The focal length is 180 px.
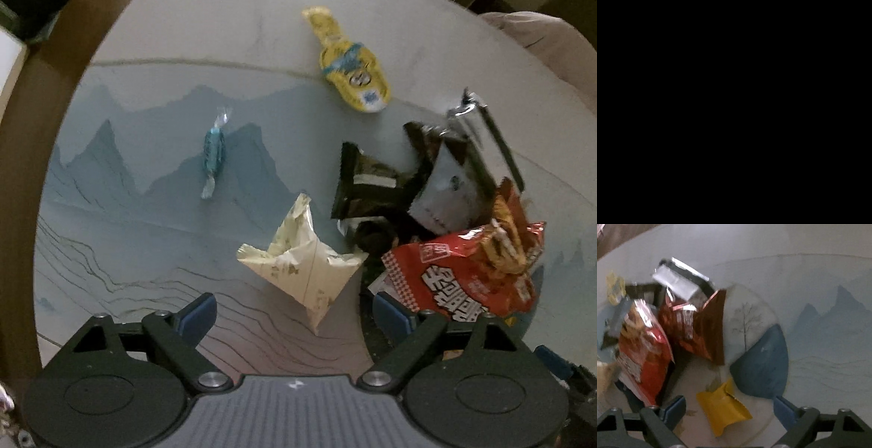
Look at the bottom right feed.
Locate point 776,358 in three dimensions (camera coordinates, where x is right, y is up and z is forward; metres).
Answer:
(0.050, -0.026, 0.202)

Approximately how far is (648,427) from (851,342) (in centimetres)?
23.2

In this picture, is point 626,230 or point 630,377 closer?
point 630,377

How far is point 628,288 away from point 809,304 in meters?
0.25

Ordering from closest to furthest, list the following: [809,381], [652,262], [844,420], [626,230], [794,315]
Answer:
[844,420] < [809,381] < [794,315] < [652,262] < [626,230]

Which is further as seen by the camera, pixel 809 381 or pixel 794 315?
pixel 794 315

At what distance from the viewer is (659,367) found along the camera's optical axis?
17.1 centimetres

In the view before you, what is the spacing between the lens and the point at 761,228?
27.3 cm

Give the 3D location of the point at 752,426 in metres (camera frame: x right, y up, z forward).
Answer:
(0.021, -0.104, 0.183)

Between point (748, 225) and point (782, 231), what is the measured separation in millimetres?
64

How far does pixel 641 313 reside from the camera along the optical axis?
17.8 cm

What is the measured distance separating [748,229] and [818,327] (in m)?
0.21

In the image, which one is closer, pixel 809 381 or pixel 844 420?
pixel 844 420

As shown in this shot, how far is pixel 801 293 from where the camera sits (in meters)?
0.22

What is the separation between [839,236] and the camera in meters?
0.25

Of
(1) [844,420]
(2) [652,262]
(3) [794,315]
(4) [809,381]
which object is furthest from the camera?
(2) [652,262]

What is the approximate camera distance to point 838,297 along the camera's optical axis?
212mm

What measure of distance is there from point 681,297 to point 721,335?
76 millimetres

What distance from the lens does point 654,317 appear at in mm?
183

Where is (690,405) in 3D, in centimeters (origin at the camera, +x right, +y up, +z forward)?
(-5.6, -8.6, 20.2)

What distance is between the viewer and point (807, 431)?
64 mm

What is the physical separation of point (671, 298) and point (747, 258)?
0.13 metres

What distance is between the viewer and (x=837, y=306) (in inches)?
8.20
